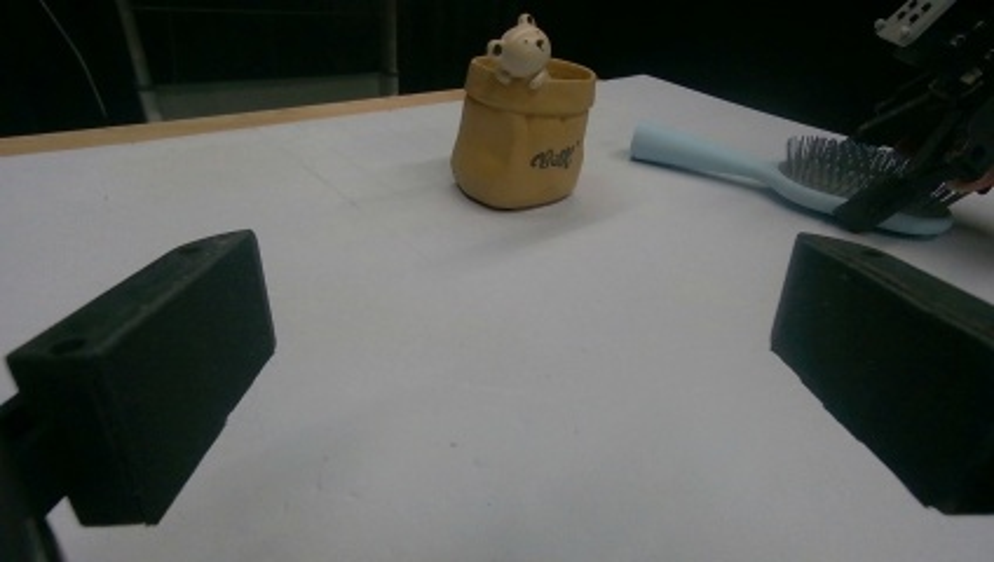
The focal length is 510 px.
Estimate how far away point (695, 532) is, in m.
0.149
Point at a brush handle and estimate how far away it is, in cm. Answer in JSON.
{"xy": [666, 146], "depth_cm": 39.4}
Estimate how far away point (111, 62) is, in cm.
129.6
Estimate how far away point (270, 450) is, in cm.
15.7
